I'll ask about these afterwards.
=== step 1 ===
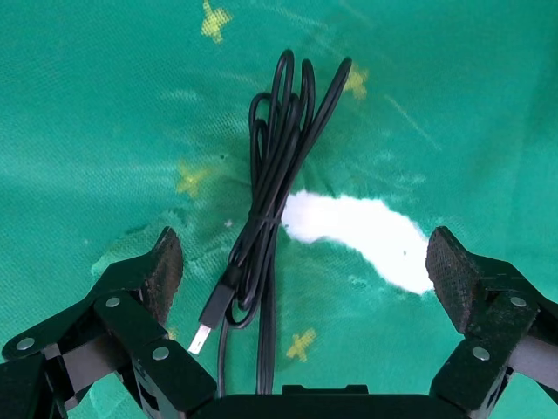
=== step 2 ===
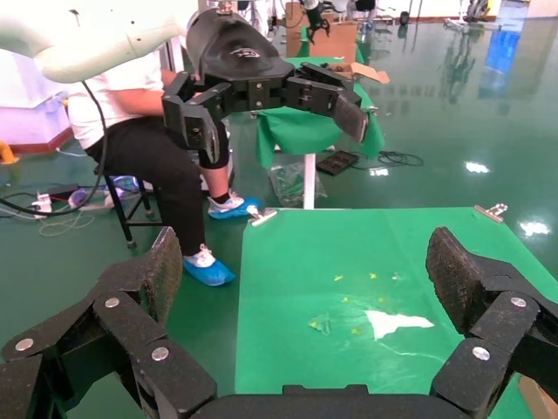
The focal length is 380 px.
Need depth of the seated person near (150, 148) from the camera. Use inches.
44.9 inches

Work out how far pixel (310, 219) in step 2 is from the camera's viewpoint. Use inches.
36.8 inches

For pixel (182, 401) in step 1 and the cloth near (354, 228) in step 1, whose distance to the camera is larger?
the cloth near (354, 228) in step 1

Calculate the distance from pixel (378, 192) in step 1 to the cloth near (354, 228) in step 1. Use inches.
0.7 inches

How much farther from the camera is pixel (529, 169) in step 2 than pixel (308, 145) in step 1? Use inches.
91.9 inches

